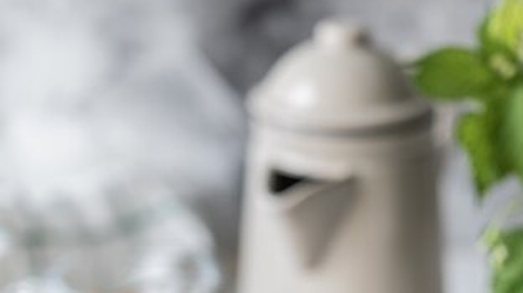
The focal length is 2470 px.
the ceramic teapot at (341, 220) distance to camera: 4.4 feet
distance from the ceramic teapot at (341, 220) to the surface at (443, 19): 0.6 feet
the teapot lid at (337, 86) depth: 4.4 feet
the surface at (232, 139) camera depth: 5.0 feet
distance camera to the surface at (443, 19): 4.8 feet
